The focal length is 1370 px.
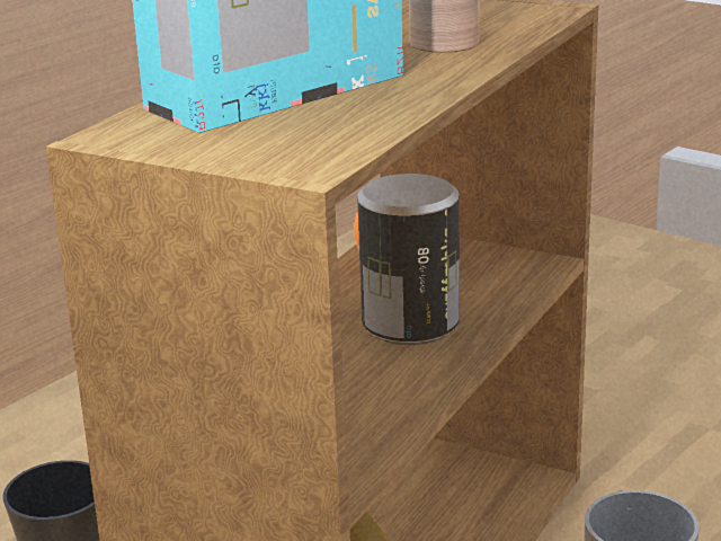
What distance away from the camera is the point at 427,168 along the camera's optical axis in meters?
1.177

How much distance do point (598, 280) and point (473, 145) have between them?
51.5cm

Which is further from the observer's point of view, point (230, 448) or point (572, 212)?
point (572, 212)

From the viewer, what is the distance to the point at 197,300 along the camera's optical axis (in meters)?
0.792

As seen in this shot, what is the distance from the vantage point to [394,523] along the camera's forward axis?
1166mm

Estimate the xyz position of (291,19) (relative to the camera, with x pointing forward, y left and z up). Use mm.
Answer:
(834, 42, 153)

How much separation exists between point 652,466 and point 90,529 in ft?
1.683

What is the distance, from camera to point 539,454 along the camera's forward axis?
123.8 centimetres

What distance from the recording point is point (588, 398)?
1.366 meters

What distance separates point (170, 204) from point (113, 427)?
0.576ft

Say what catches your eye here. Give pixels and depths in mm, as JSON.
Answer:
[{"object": "can", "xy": [409, 258], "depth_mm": 977}]

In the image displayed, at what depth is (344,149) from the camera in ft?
2.564

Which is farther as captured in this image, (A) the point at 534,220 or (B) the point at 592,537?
(A) the point at 534,220

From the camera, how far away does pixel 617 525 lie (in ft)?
3.480

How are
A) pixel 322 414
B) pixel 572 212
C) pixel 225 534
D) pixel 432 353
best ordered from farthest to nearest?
1. pixel 572 212
2. pixel 432 353
3. pixel 225 534
4. pixel 322 414

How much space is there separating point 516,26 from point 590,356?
52.6cm

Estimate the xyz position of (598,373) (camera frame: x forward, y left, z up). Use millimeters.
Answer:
(1411, -245, -106)

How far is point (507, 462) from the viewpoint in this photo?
1.246m
